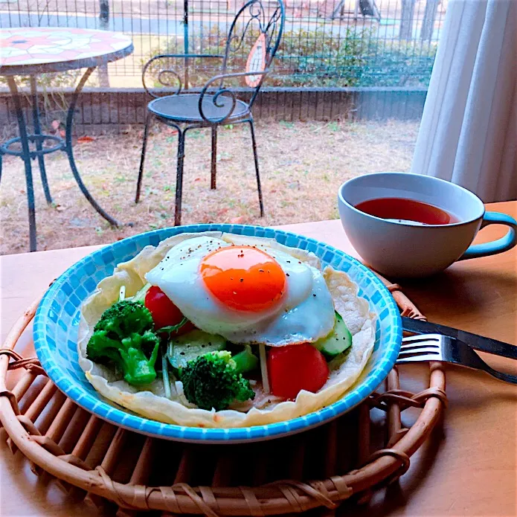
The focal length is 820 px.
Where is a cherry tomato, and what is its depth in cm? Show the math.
Pixel: (296, 370)
Opposite edges: (269, 373), (327, 366)
Size in the image = √((327 − 269)² + (373 − 366)²) = 58 px
True size ≈ 3.3 cm
Depth = focal length × true size ÷ size in the image = 820 × 3.3 ÷ 58 = 46.7 cm
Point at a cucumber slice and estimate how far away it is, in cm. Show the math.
Pixel: (193, 347)
Opposite edges: (167, 355), (222, 337)
Size in the image = √((222 − 167)² + (355 − 337)²) = 58 px
True size ≈ 3.3 cm
Depth = focal length × true size ÷ size in the image = 820 × 3.3 ÷ 58 = 46.7 cm
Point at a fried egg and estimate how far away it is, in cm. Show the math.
Pixel: (245, 291)
Opposite edges: (152, 269), (333, 317)
Size in the image = √((333 − 152)² + (317 − 269)²) = 187 px
True size ≈ 11.2 cm
Depth = focal length × true size ÷ size in the image = 820 × 11.2 ÷ 187 = 49.1 cm
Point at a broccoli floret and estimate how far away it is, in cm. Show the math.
Pixel: (126, 341)
Opposite edges: (111, 306), (144, 384)
Size in the image = √((144 − 111)² + (384 − 306)²) = 85 px
True size ≈ 4.8 cm
Depth = focal length × true size ÷ size in the image = 820 × 4.8 ÷ 85 = 46.3 cm
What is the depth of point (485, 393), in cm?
49.2
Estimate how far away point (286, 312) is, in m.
0.49
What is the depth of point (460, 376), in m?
0.51
